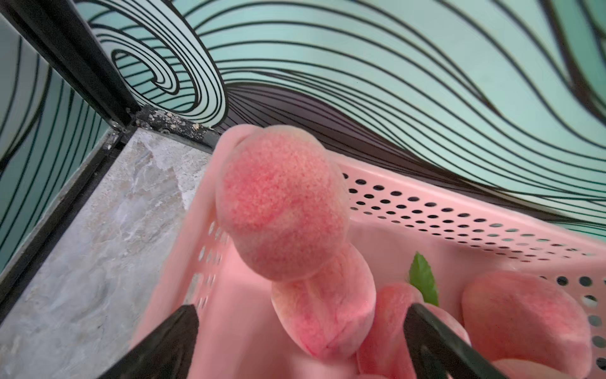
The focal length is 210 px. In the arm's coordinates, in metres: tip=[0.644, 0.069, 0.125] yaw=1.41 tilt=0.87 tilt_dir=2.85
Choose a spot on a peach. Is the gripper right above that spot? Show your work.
Peach: at (323, 305)
Where the gripper would land: (288, 305)
Error right in the picture ≈ 0.020 m
Error up in the picture ≈ 0.000 m
Picture right, in the arm's axes = (cos(yaw), sin(yaw)) = (cos(1.41), sin(1.41)) = (0.160, 0.987)
Picture up, in the arm's axes = (-sin(yaw), cos(yaw)) = (-0.987, 0.160)
Move = error right × picture right + error up × picture up = 0.020 × (0.160, 0.987) + 0.000 × (-0.987, 0.160) = (0.003, 0.020) m
Target = tip + move = (0.644, 0.069) + (0.003, 0.020) = (0.647, 0.089) m
Distance to move = √(0.003² + 0.020²) = 0.02022 m
Lined up (within 0.02 m)? 0.02022 ≥ 0.02, so no
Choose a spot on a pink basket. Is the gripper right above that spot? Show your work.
Pink basket: at (472, 237)
Where the gripper would land: (288, 305)
Error right in the picture ≈ 0.176 m
Error up in the picture ≈ 0.051 m
Picture right, in the arm's axes = (cos(yaw), sin(yaw)) = (cos(1.41), sin(1.41)) = (0.160, 0.987)
Picture up, in the arm's axes = (-sin(yaw), cos(yaw)) = (-0.987, 0.160)
Move = error right × picture right + error up × picture up = 0.176 × (0.160, 0.987) + 0.051 × (-0.987, 0.160) = (-0.022, 0.182) m
Target = tip + move = (0.644, 0.069) + (-0.022, 0.182) = (0.622, 0.251) m
Distance to move = √((-0.022)² + 0.182²) = 0.183 m
Lined up (within 0.02 m)? 0.183 ≥ 0.02, so no
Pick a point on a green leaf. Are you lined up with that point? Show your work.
Green leaf: at (419, 273)
Where the gripper would land: (288, 305)
Error right in the picture ≈ 0.110 m
Error up in the picture ≈ 0.020 m
Picture right, in the arm's axes = (cos(yaw), sin(yaw)) = (cos(1.41), sin(1.41)) = (0.160, 0.987)
Picture up, in the arm's axes = (-sin(yaw), cos(yaw)) = (-0.987, 0.160)
Move = error right × picture right + error up × picture up = 0.110 × (0.160, 0.987) + 0.020 × (-0.987, 0.160) = (-0.002, 0.112) m
Target = tip + move = (0.644, 0.069) + (-0.002, 0.112) = (0.642, 0.181) m
Distance to move = √((-0.002)² + 0.112²) = 0.112 m
Lined up (within 0.02 m)? 0.112 ≥ 0.02, so no
